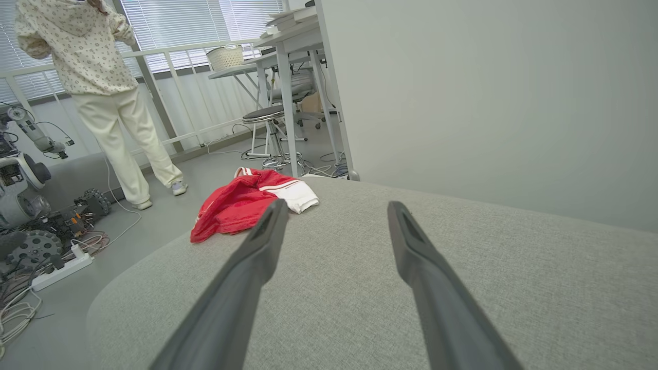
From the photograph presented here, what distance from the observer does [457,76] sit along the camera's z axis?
1.747 ft

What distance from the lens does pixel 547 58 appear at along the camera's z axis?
0.416 metres

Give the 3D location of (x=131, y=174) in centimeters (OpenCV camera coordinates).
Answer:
(-125.1, -6.1, 156.6)

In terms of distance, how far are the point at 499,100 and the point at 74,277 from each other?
1.812 metres

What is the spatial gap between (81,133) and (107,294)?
2.573 meters

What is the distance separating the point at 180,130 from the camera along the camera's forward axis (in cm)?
288.3

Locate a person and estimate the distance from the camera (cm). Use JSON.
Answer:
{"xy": [107, 87], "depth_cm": 125.0}

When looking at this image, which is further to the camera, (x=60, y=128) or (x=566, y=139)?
(x=60, y=128)

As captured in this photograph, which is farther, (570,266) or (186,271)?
(186,271)

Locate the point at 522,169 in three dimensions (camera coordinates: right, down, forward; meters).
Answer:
(0.405, -0.030, 0.519)

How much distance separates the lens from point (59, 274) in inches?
45.10

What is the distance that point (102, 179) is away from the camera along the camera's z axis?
1.785 m

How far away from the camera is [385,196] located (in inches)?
18.33

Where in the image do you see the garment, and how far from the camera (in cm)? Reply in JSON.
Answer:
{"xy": [246, 203], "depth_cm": 46.5}

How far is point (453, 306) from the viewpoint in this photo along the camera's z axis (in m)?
0.064

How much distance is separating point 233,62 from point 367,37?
70.11 inches

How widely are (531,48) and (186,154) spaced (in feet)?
10.374

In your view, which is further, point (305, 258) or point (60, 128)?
point (60, 128)

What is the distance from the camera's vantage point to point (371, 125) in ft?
2.504
